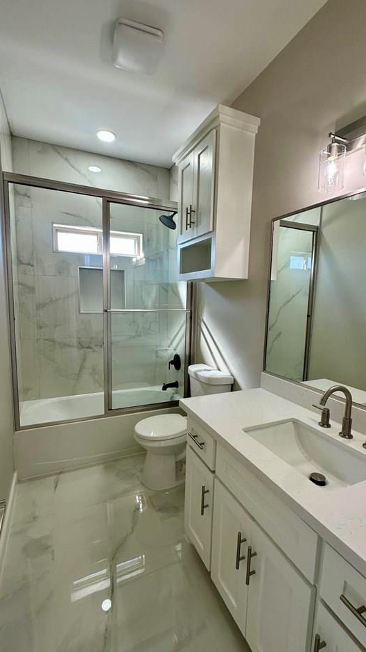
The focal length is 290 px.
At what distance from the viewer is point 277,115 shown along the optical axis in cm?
165

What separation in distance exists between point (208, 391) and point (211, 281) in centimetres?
83

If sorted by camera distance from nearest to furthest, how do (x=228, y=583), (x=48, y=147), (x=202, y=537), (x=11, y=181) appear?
(x=228, y=583)
(x=202, y=537)
(x=11, y=181)
(x=48, y=147)

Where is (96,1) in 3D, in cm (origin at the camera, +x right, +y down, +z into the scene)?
(-38, -144, 135)

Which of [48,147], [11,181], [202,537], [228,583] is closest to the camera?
[228,583]

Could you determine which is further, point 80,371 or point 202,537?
point 80,371

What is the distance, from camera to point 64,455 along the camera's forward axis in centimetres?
229

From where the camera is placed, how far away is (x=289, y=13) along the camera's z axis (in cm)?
140

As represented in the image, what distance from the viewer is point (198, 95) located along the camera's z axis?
1944mm

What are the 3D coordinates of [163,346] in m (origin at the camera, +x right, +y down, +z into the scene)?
(-0.21, 0.22, 3.08)

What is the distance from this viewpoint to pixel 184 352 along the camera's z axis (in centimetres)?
282

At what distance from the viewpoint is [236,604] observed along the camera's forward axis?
1090 millimetres

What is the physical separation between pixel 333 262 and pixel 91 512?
202 centimetres

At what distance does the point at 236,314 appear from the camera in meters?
2.05

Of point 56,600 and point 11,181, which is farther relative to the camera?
point 11,181

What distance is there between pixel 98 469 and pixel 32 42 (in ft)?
8.94

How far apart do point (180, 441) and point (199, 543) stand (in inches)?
26.5

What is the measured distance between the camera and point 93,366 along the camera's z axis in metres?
3.03

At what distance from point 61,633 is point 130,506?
2.41 feet

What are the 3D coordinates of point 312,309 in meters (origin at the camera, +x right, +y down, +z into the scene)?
(0.64, -0.08, 1.44)

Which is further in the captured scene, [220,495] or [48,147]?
[48,147]

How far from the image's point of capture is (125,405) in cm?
258

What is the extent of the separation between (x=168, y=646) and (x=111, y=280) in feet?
7.56
